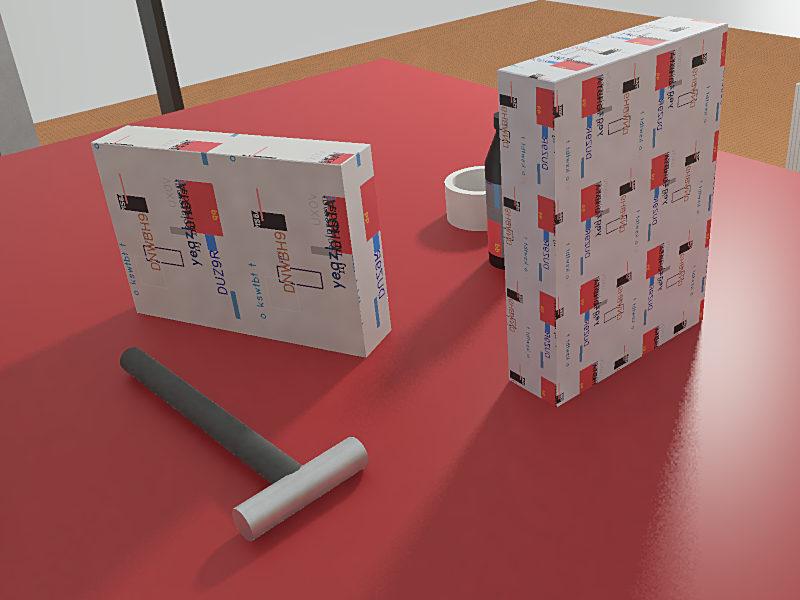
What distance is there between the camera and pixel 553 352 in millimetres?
722

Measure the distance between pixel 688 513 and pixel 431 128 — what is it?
3.036ft

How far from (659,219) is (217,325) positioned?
45.4 cm

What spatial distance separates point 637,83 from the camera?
66.6cm

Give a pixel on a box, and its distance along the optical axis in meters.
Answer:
[607,199], 0.692 meters

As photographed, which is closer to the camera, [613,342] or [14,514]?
[14,514]

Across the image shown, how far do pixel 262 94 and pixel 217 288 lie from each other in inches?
35.76

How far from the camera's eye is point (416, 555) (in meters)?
0.613

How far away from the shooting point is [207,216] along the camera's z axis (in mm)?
847

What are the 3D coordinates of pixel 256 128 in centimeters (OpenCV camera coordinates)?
(-24.7, -29.6, 151.7)

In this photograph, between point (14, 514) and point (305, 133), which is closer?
point (14, 514)

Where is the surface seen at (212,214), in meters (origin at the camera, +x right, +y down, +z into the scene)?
(-0.180, -0.082, 0.842)

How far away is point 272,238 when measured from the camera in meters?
0.822

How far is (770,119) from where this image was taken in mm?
3927

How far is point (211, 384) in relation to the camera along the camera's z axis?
82.7cm

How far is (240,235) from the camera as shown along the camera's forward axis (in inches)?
33.03

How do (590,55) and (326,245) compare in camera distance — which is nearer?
(590,55)

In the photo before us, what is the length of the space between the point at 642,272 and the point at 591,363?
9.0 centimetres
